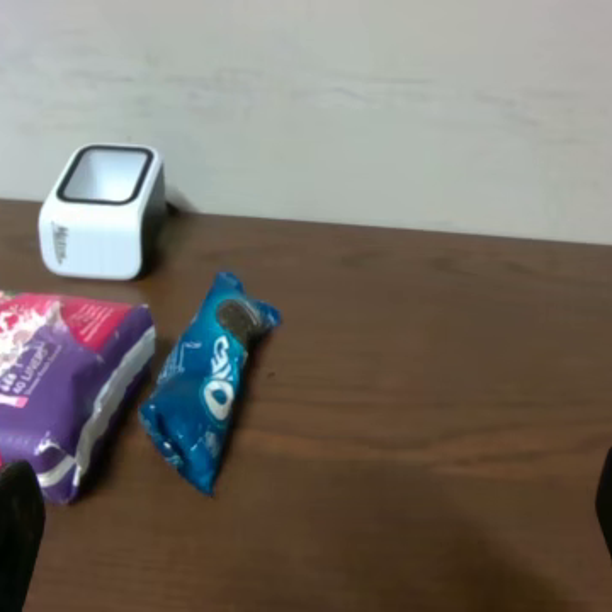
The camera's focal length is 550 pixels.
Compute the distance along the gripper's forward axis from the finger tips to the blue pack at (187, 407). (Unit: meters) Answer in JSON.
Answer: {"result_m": 0.179}
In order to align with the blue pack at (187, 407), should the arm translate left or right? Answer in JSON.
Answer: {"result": "left"}
